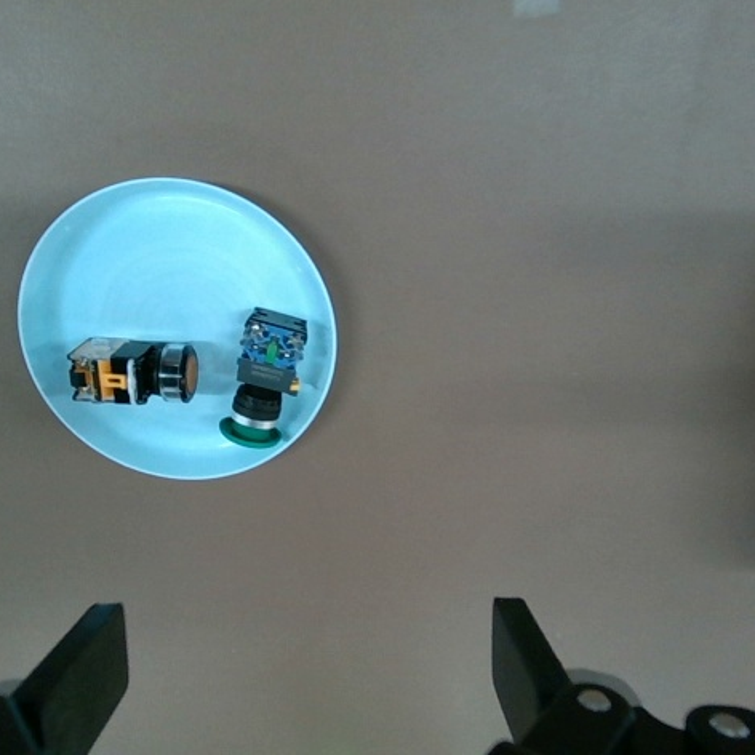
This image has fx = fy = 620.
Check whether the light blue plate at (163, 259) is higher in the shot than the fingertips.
Yes.
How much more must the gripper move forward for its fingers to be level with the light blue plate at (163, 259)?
The light blue plate at (163, 259): 0.210 m.
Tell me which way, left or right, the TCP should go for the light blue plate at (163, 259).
Confirmed: left.
